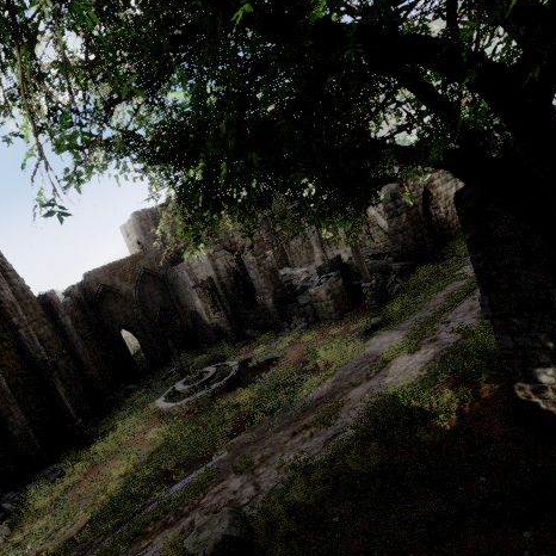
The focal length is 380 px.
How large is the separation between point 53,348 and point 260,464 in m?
19.1

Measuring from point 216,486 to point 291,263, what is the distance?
34933mm

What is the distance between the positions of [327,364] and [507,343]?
7663mm

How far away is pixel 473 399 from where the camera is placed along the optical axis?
28.3 feet

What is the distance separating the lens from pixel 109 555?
815cm

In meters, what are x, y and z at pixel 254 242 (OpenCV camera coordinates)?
(-1.42, -2.00, 22.69)

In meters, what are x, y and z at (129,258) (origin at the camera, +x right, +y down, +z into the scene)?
(-13.17, -1.68, 33.03)

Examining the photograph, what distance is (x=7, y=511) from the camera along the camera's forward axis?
40.2 feet

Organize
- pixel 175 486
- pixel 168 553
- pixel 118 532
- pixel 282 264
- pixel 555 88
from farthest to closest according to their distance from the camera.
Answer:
1. pixel 282 264
2. pixel 175 486
3. pixel 118 532
4. pixel 168 553
5. pixel 555 88

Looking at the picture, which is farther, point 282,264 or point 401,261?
point 282,264

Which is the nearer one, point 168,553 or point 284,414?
point 168,553

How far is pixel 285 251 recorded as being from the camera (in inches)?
1709

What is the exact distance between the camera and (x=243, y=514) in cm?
733

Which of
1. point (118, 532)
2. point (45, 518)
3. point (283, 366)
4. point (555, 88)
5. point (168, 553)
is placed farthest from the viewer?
point (283, 366)

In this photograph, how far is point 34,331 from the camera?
70.9 feet

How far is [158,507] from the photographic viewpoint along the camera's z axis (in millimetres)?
9270

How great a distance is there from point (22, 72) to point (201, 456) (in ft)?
39.1

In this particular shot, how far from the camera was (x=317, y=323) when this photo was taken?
65.1 feet

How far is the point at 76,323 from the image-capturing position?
2730 centimetres

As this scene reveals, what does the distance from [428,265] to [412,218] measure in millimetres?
3265

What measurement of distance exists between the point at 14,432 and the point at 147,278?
19381 millimetres

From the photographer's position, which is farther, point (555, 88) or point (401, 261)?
point (401, 261)

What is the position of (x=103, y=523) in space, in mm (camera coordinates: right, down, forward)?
(-4737, 6660, 9458)
